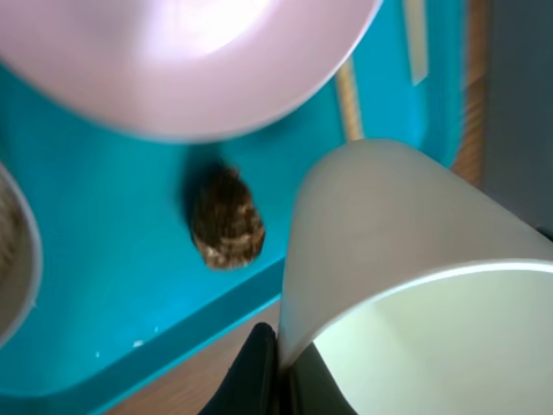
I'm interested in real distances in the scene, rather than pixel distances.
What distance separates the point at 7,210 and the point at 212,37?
94 mm

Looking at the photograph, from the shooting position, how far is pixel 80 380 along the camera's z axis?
0.688 feet

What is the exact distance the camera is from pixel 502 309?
11.3 centimetres

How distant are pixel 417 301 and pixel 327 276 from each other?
7.2 cm

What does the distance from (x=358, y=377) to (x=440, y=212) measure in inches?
2.80

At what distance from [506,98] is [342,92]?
0.110m

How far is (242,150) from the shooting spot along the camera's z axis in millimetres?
177

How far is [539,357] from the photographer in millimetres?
102

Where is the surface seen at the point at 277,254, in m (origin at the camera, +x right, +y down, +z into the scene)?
(0.000, 0.028, 0.223)

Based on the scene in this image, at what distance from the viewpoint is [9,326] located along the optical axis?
12.2 centimetres

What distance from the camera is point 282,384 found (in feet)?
0.237

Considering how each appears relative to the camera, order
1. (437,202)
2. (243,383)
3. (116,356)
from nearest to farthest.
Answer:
(243,383)
(437,202)
(116,356)

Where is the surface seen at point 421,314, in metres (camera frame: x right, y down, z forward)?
(0.053, 0.039, 0.135)

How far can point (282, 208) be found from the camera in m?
0.206

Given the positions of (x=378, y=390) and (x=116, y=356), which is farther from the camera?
(x=116, y=356)

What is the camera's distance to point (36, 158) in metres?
0.143

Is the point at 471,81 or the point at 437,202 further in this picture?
the point at 471,81

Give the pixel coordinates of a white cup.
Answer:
(452, 277)
